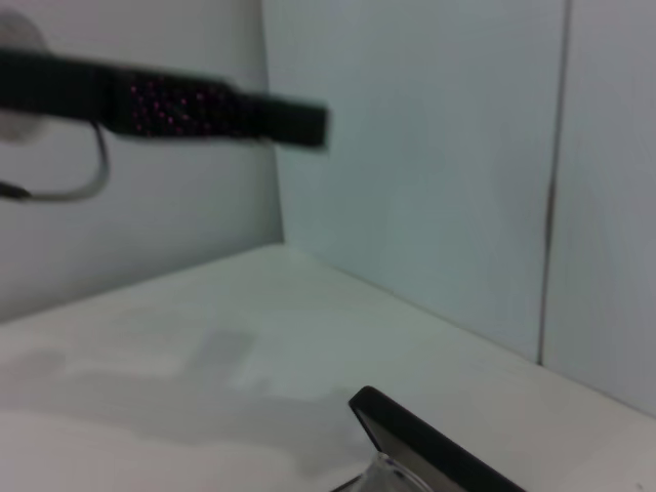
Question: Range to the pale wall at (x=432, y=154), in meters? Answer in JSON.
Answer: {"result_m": 0.600}

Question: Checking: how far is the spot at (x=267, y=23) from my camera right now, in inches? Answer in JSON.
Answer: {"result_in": 30.4}

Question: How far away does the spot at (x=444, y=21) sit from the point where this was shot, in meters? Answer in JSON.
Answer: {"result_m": 0.548}

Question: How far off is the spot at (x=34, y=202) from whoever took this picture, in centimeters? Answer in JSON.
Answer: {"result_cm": 67.8}

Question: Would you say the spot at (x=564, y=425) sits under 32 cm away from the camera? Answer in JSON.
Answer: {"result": false}

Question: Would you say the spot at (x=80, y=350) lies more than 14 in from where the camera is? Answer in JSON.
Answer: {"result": true}

